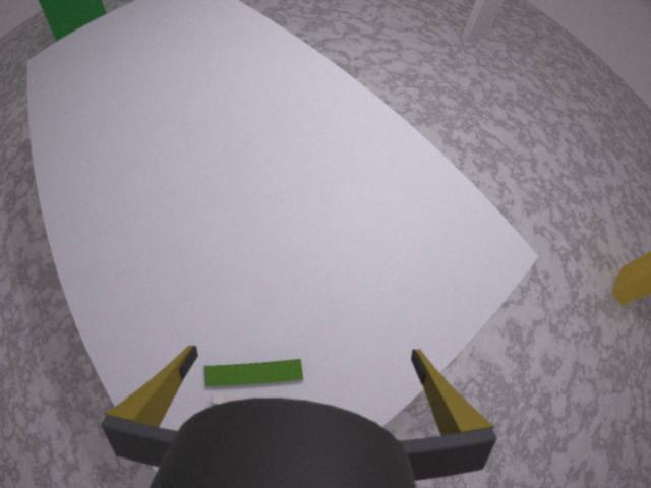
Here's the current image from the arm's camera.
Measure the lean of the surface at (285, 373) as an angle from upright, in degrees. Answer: About 90 deg
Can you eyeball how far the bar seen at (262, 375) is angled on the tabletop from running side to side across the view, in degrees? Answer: About 8 deg
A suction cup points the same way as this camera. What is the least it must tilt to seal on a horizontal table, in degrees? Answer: About 24 deg
